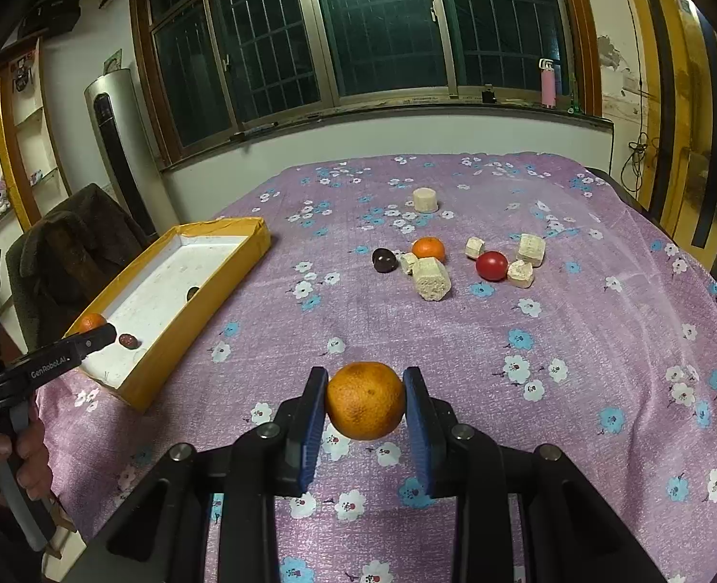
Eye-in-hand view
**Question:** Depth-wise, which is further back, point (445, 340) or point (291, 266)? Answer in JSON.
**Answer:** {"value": "point (291, 266)"}

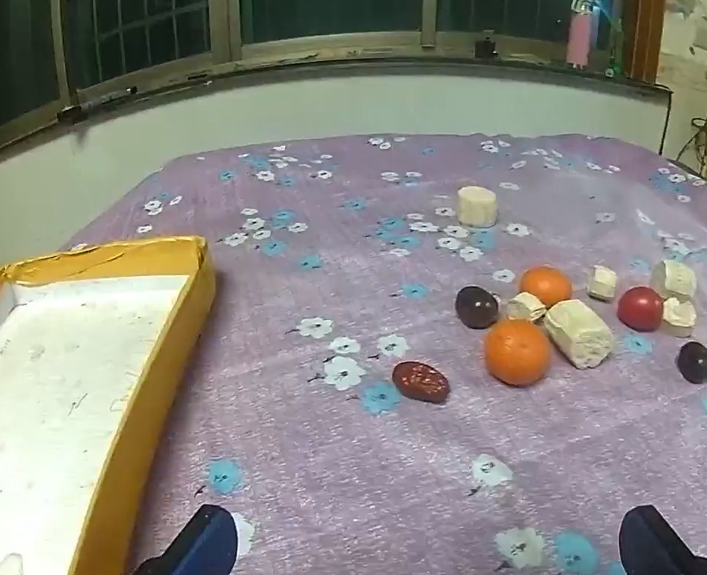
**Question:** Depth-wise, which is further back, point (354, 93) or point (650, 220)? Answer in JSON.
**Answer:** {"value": "point (354, 93)"}

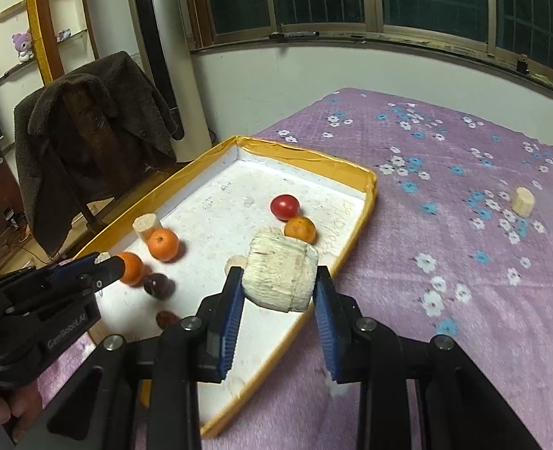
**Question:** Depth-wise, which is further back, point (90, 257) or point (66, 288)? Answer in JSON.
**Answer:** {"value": "point (90, 257)"}

